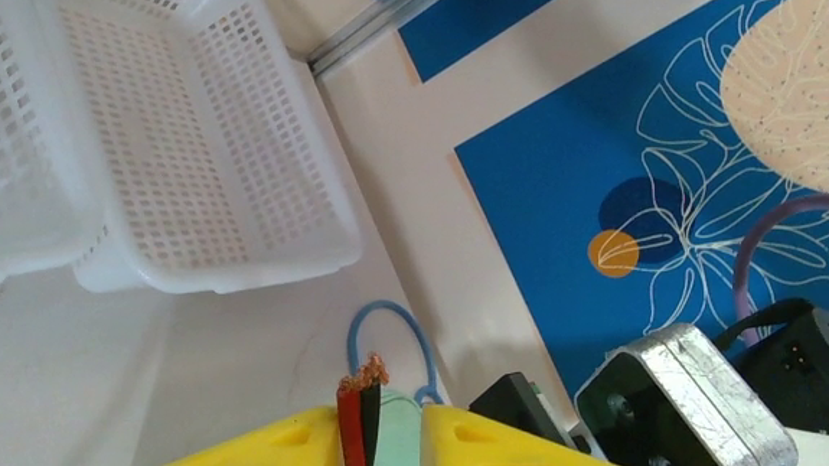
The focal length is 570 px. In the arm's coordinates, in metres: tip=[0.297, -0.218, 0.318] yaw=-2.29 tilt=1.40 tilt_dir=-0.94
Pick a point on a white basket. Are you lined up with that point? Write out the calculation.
White basket: at (2, 202)
Where the gripper would land, going straight down: below the image
Offset right in the image ≈ -0.044 m
Offset up in the image ≈ 0.197 m
Image right, in the arm's axes = (cos(yaw), sin(yaw)) = (cos(-2.29), sin(-2.29)) = (-0.659, -0.752)
Image up, in the arm's axes = (-sin(yaw), cos(yaw)) = (0.752, -0.659)
Move = offset right * image right + offset up * image up = -0.044 * (-0.659, -0.752) + 0.197 * (0.752, -0.659) = (0.177, -0.097) m
New position = tip + move = (0.297, -0.218) + (0.177, -0.097) = (0.474, -0.315) m
Distance to move = sqrt(0.177^2 + (-0.097)^2) = 0.202 m
Lined up (within 0.02 m)? 0.202 >= 0.02, so no
